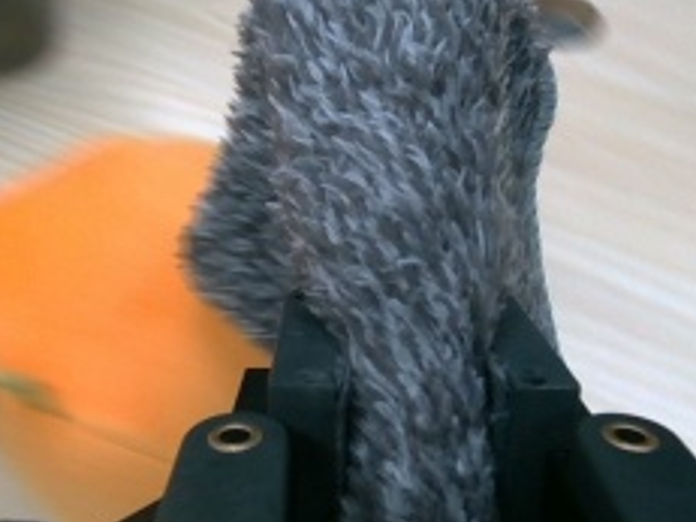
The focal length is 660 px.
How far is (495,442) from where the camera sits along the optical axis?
0.256 ft

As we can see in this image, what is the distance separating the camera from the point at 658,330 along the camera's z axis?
26.0 cm

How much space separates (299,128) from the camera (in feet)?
0.28

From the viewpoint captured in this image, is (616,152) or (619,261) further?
(616,152)

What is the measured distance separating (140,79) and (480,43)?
288mm

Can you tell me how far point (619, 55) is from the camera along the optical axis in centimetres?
35.0

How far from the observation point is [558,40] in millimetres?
357

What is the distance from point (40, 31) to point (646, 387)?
32.6 cm

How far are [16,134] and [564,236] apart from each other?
0.859 feet

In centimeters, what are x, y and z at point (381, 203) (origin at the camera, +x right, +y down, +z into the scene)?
(0.4, -0.7, 8.2)

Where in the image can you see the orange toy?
(64, 264)

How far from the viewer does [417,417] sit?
3.05 inches

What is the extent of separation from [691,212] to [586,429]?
0.26 meters

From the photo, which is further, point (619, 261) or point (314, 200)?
point (619, 261)

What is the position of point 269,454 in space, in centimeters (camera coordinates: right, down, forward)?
(-0.8, 2.0, 6.7)

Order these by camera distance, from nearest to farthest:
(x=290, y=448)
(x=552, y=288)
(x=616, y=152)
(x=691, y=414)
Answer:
(x=290, y=448)
(x=691, y=414)
(x=552, y=288)
(x=616, y=152)

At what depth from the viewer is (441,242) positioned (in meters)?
0.08

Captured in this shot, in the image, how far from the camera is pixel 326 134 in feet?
0.28
